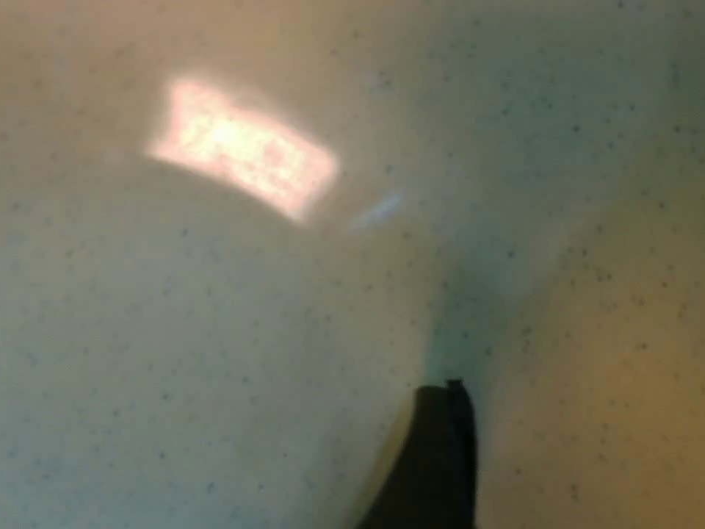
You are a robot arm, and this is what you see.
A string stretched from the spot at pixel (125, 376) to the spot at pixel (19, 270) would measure 1.0 inches.
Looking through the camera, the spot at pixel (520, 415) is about 4.0 inches away.
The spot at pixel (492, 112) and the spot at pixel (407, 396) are 2.0 inches apart.
